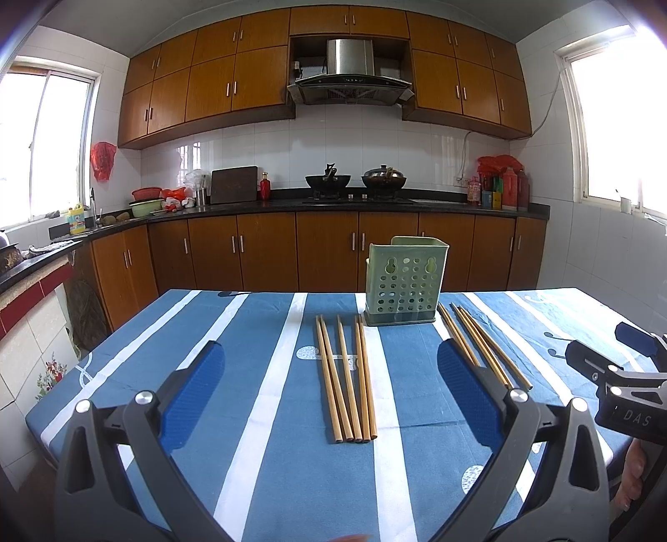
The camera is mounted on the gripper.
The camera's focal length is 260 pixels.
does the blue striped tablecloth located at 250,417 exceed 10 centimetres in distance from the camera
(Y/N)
Y
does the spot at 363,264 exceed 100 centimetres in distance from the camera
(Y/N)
Y
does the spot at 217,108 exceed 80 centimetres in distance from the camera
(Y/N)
Y
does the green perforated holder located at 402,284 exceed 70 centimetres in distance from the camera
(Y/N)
N
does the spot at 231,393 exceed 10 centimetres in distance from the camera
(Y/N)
Y
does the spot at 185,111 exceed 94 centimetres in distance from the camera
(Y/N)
Y
